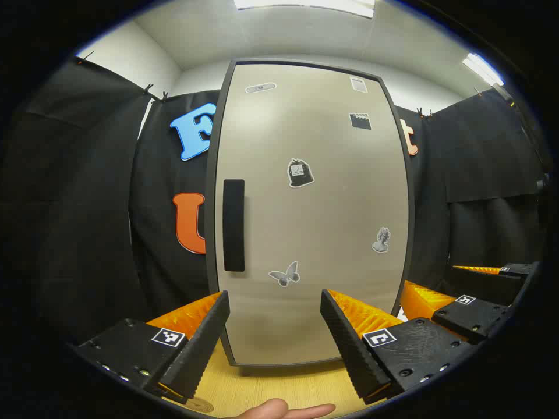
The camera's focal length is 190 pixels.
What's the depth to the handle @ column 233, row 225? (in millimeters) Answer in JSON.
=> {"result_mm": 242}
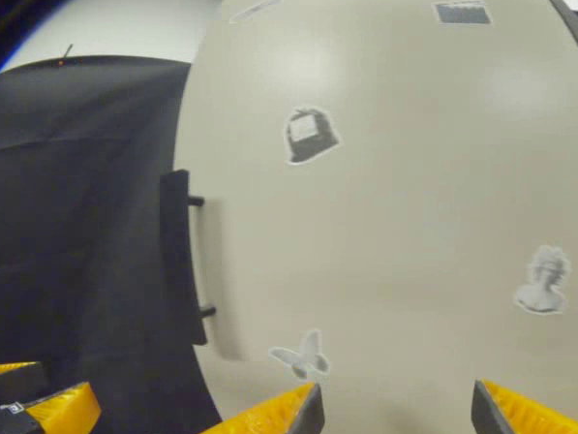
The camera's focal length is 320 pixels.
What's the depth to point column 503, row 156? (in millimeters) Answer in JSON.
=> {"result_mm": 176}
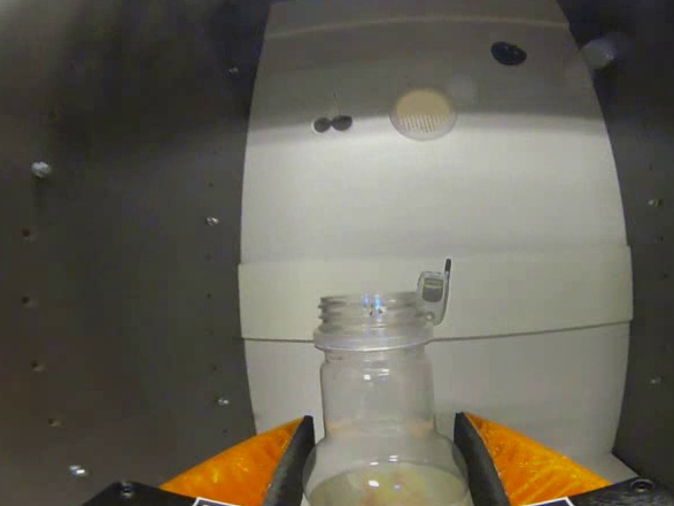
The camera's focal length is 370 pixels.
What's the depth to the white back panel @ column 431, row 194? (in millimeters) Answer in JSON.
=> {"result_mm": 277}
